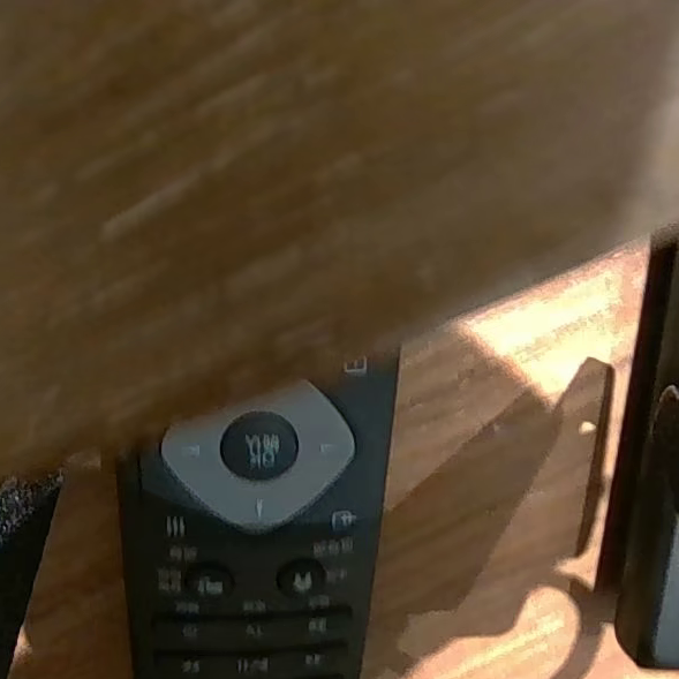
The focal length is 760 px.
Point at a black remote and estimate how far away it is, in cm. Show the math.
Position in the image: (250, 497)
Edge pixels: (125, 558), (374, 558)
Size in pixels = 374 − 125 = 249 px
Actual size ≈ 4.7 cm
Distance = focal length × actual size / size in pixels = 760 × 4.7 / 249 = 14.3 cm
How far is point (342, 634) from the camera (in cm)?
14.9
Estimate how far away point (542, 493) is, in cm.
16.4
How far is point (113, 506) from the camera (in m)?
0.154
